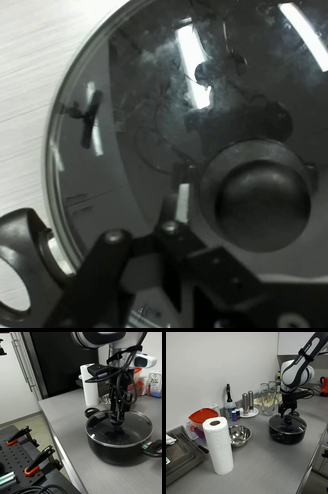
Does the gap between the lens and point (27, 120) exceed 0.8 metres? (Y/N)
N
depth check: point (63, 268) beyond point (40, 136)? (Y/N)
N
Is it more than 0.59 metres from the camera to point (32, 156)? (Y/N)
N
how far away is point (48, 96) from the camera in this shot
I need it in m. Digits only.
0.317
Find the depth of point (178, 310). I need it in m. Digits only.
0.113
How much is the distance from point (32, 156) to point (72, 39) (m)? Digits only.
0.114
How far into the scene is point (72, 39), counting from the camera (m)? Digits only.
0.303
